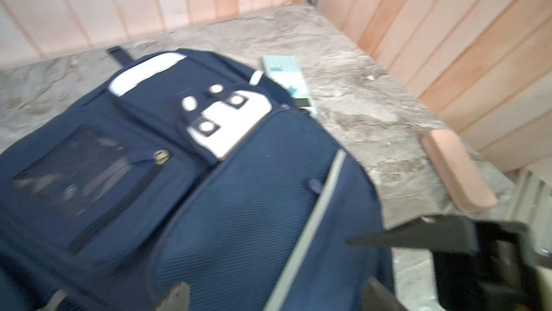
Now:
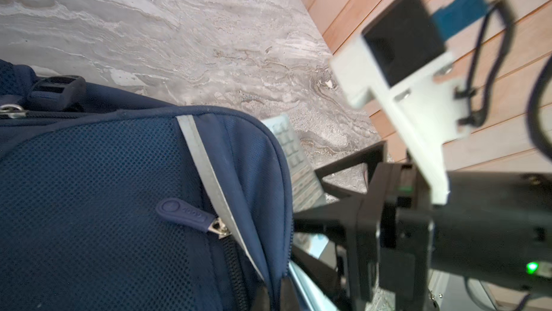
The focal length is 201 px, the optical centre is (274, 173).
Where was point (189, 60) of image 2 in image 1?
hidden
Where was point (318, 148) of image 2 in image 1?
[371, 125]
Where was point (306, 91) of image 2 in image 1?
[352, 86]
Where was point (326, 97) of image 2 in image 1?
[370, 87]
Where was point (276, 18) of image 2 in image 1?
[318, 42]
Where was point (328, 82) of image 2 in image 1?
[370, 76]
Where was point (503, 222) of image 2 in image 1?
moved
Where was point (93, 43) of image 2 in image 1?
hidden
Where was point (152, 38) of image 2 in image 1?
hidden
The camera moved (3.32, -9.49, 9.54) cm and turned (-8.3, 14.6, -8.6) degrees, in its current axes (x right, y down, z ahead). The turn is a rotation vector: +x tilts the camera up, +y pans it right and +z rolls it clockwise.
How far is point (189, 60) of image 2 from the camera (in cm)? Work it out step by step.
Match in image 1: hidden, so can't triangulate
Estimated depth ~ 28.2 cm
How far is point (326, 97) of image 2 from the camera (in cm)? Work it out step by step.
Match in image 1: (370, 87)
Lens distortion: small, but non-square pixels can throw off triangulation
Estimated depth ~ 41.1 cm
